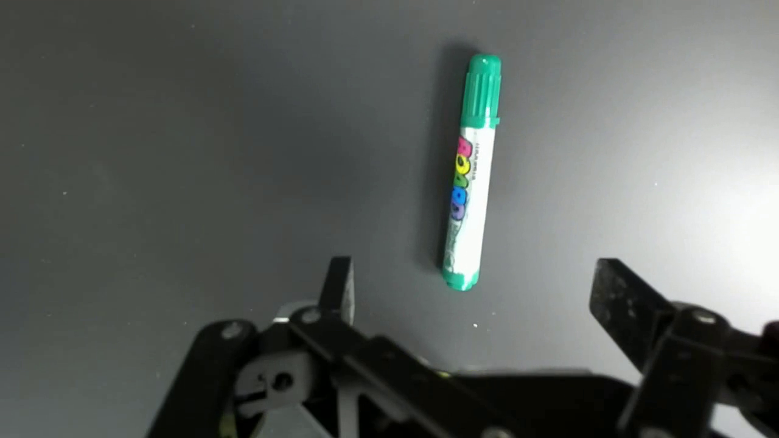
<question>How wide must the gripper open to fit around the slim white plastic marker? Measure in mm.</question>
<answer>18</answer>
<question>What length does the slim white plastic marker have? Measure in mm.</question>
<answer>120</answer>
